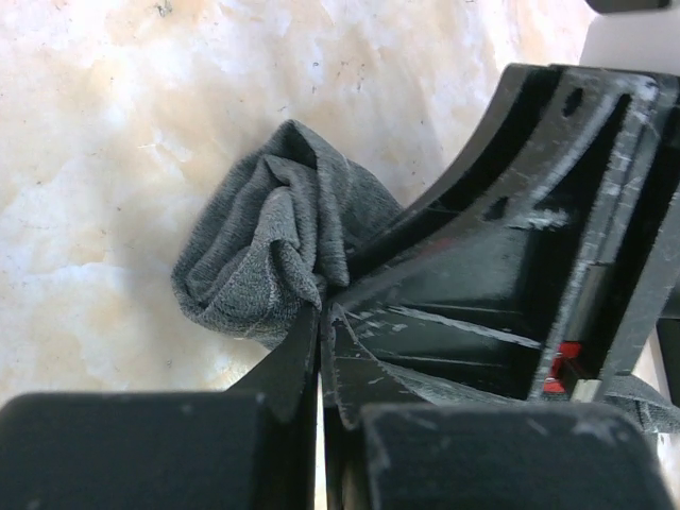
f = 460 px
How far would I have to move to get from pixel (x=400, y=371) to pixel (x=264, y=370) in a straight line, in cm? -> roughly 7.2 centimeters
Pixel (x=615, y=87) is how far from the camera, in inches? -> roughly 4.4 inches
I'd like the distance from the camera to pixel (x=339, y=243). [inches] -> roughly 6.1 inches
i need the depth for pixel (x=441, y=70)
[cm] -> roughly 25.2 centimeters
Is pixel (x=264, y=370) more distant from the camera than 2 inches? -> yep
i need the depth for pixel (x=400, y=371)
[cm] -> roughly 15.1 centimeters
